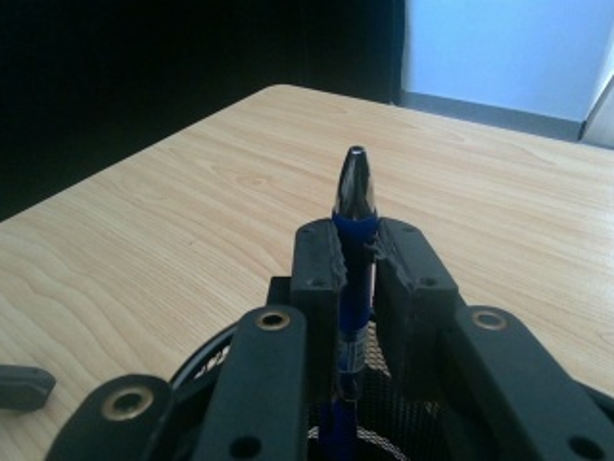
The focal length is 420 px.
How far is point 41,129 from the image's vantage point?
0.949 meters

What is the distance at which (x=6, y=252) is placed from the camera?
1.153 ft

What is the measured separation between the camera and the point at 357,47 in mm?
1403

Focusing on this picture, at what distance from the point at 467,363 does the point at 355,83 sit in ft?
4.999

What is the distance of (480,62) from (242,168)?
150.3 centimetres

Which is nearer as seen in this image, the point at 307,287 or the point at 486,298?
the point at 307,287

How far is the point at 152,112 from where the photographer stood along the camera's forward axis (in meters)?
1.132

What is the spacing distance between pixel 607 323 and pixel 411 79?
5.799 ft

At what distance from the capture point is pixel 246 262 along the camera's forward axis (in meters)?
0.307

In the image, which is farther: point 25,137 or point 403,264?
point 25,137

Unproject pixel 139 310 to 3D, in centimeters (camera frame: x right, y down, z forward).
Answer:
(-11.3, 5.4, 28.3)

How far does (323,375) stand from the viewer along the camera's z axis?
8.1cm

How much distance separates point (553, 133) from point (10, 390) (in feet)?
5.713

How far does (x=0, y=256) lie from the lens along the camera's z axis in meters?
0.348

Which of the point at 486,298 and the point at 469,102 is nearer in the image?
the point at 486,298

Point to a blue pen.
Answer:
(355, 221)

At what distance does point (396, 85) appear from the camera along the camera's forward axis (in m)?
1.814

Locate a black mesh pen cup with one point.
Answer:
(365,423)

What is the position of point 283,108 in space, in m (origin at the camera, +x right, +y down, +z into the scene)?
(-0.029, -0.152, 0.520)
